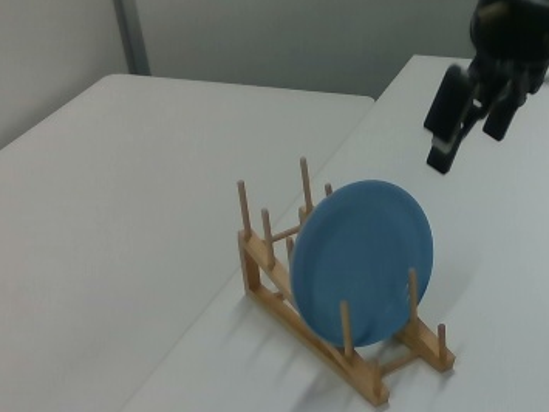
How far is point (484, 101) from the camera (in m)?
0.783
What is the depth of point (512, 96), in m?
0.838
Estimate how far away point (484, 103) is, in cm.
77.7
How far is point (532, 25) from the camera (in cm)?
71.9
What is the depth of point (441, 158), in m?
0.801
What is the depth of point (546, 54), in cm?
74.6
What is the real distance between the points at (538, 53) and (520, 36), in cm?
2.3
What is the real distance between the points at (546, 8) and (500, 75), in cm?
6.8
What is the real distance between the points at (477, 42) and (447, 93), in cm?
4.7
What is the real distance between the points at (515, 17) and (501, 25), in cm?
1.4
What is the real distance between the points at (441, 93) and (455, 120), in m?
0.024
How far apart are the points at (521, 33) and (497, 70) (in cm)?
4.0
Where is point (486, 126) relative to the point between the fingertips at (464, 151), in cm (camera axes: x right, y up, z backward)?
2.3, 2.8, -2.6
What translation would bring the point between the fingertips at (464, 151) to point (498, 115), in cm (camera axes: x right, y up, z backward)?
3.3, 3.5, -1.2
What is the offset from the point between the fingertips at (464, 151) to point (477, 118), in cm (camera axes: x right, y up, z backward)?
0.1, 1.4, 7.6
